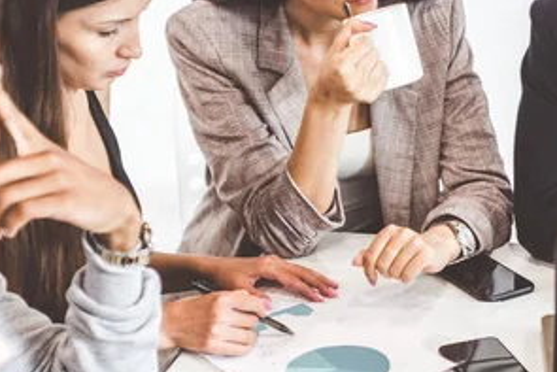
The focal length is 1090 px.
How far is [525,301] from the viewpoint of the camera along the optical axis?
138cm

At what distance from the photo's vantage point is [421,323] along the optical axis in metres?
1.33

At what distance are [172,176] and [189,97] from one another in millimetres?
1351

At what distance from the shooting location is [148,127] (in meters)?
3.15

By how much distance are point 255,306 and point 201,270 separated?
281mm

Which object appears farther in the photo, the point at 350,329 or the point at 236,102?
the point at 236,102

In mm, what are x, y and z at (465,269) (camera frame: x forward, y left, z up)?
(1475, -257, -114)

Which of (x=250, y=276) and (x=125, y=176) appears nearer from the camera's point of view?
(x=250, y=276)

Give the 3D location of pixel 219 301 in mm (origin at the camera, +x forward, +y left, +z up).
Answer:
(1327, 71, -141)

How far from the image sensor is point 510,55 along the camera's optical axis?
3016mm

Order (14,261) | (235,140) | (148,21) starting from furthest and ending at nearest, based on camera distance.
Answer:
1. (148,21)
2. (235,140)
3. (14,261)

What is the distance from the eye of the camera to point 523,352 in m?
1.24

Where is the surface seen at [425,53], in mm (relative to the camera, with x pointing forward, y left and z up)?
(1801, -244, 219)

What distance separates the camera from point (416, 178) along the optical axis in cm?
184

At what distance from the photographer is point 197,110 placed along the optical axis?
1819 millimetres

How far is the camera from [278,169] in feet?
5.72

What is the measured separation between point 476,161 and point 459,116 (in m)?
0.09

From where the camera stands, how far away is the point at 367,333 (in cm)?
132

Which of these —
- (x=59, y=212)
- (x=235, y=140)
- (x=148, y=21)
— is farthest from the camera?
(x=148, y=21)

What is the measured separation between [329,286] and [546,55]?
51cm

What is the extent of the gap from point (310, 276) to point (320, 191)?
0.70 ft

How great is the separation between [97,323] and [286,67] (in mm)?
773
